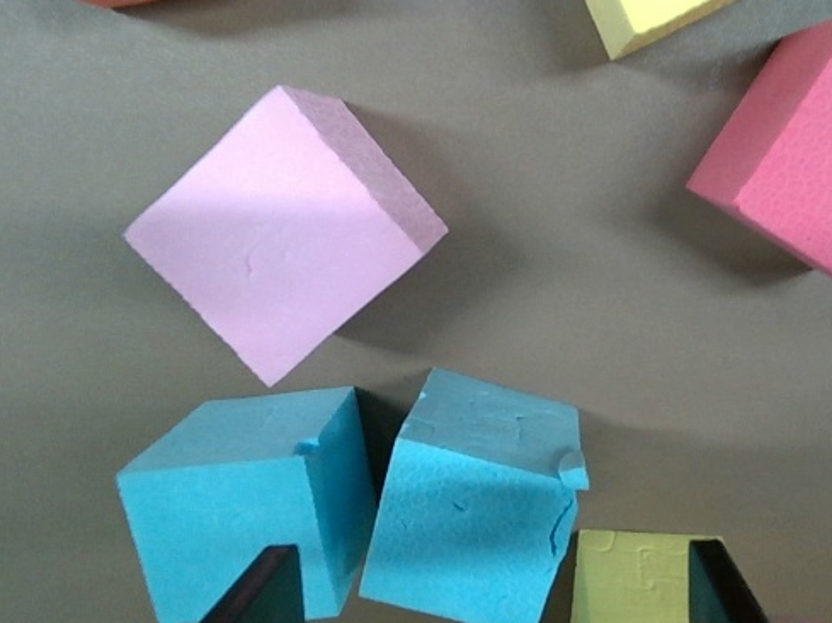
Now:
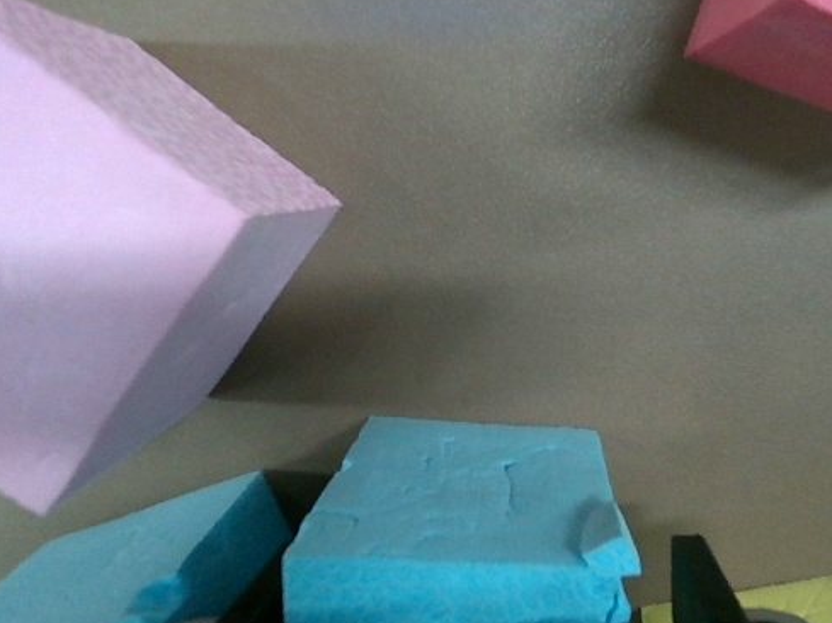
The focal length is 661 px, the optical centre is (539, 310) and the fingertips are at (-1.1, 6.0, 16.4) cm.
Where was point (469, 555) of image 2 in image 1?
[495, 460]
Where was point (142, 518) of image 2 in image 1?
[274, 400]
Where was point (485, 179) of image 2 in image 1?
[541, 233]
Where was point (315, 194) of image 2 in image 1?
[436, 223]
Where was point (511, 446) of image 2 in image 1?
[522, 406]
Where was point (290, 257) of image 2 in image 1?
[412, 261]
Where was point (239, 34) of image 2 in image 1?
[406, 110]
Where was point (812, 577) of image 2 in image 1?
[695, 534]
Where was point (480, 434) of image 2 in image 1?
[504, 394]
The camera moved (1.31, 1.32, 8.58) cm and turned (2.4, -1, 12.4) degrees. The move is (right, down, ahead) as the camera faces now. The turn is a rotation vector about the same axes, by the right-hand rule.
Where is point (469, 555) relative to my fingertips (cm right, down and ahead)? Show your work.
In image 1: (495, 460)
Lens distortion: small
Without the rotation = (495, 460) rotated by (-2.4, 1, -12.4) degrees = (543, 494)
Shift in x = 543 - 469 = 74 px
Pixels from centre = 543 - 539 = 4 px
Depth = (focal length × move right - pixels from centre × move ahead) / shift = (661 × 1.31 - 4 × 8.58) / 74 = (865.91 - 34.32) / 74 = 831.59 / 74 = 11.2 cm
Right of the camera = (x - centre x) × depth / focal length = (469 - 539) × 11.2 / 661 = -1.2 cm
Down from the camera = (y - centre y) × depth / focal length = (555 - 310) × 11.2 / 661 = 4.2 cm
From the fingertips = (right, down, depth) - fingertips = (-1.2, 4.2, 11.2) - (-1.1, 6.0, 16.4) = (-0.1, -1.8, -5.2) cm
Between the fingers? no
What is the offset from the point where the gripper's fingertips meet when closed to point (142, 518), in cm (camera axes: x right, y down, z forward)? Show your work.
In image 1: (274, 400)
Lens distortion: small
Without the rotation = (274, 400) rotated by (-2.4, 1, -12.4) degrees = (314, 481)
Shift in x = 314 - 142 = 172 px
Pixels from centre = 314 - 539 = -225 px
Depth = (focal length × move right - pixels from centre × move ahead) / shift = (661 × 1.31 - (-225) × 8.58) / 172 = (865.91 - (-1930.5)) / 172 = 2796.41 / 172 = 16.3 cm
Right of the camera = (x - centre x) × depth / focal length = (142 - 539) × 16.3 / 661 = -9.8 cm
Down from the camera = (y - centre y) × depth / focal length = (518 - 310) × 16.3 / 661 = 5.1 cm
From the fingertips = (right, down, depth) - fingertips = (-9.8, 5.1, 16.3) - (-1.1, 6.0, 16.4) = (-8.7, -0.9, -0.1) cm
Between the fingers? no
